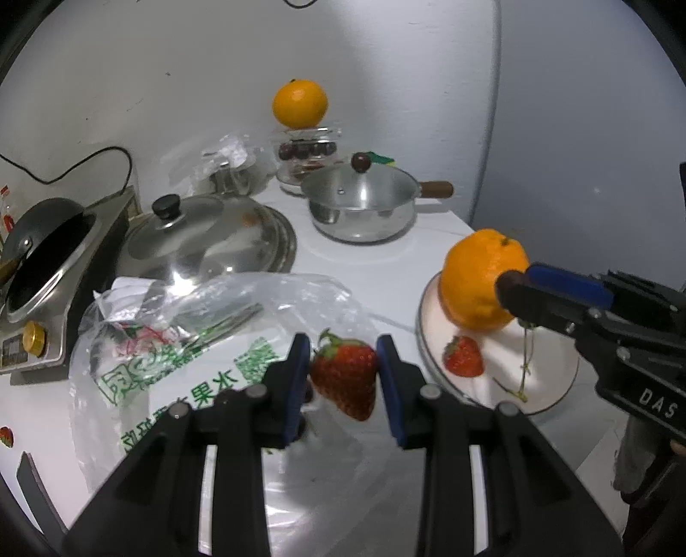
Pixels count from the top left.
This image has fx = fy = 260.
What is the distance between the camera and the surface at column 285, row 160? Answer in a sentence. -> The surface at column 285, row 160 lies at roughly 43.0 centimeters from the camera.
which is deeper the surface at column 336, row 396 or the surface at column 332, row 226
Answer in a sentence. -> Of the surface at column 336, row 396 and the surface at column 332, row 226, the more remote from the camera is the surface at column 332, row 226.
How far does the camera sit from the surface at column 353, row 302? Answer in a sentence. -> Relative to the camera, the surface at column 353, row 302 sits at a depth of 22.2 centimeters.
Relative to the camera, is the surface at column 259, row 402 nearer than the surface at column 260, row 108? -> Yes.
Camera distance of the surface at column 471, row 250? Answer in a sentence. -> Relative to the camera, the surface at column 471, row 250 sits at a depth of 20.9 centimeters.
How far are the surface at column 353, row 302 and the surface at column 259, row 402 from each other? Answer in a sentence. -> The segment joining the surface at column 353, row 302 and the surface at column 259, row 402 has a length of 15.5 centimeters.
